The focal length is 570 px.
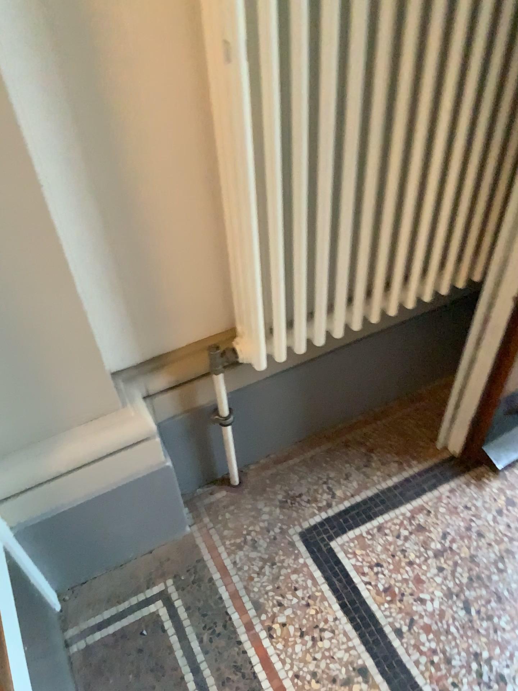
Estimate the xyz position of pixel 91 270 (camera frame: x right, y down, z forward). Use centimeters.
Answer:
(-29, -12, 99)

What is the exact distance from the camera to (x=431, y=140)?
0.99 metres

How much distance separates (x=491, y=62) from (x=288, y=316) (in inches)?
21.6

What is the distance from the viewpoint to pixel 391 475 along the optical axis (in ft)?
4.74

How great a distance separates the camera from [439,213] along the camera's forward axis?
1.12 m

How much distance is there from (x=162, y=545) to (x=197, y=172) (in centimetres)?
85

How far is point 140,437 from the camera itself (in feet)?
3.58

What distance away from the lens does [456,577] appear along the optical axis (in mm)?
1253

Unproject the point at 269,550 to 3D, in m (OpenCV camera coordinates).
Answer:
(0.03, 0.49, 1.31)

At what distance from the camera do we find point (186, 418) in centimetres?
127

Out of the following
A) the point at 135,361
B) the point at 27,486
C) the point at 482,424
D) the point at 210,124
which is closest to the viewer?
the point at 210,124

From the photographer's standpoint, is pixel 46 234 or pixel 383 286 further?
pixel 383 286

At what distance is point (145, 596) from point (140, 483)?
28 centimetres

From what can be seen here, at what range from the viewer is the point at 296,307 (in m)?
1.10

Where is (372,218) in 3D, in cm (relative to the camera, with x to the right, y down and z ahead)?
(21, -22, 106)

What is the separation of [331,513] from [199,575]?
0.34 metres

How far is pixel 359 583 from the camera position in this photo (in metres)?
1.25

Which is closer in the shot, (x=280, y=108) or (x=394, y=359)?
(x=280, y=108)

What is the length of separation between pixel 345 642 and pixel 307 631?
0.08 m

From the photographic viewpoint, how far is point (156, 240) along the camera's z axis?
1011 millimetres

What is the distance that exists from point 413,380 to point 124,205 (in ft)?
3.28

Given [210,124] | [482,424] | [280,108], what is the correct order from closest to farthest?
[280,108]
[210,124]
[482,424]

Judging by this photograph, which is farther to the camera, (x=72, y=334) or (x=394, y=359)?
(x=394, y=359)
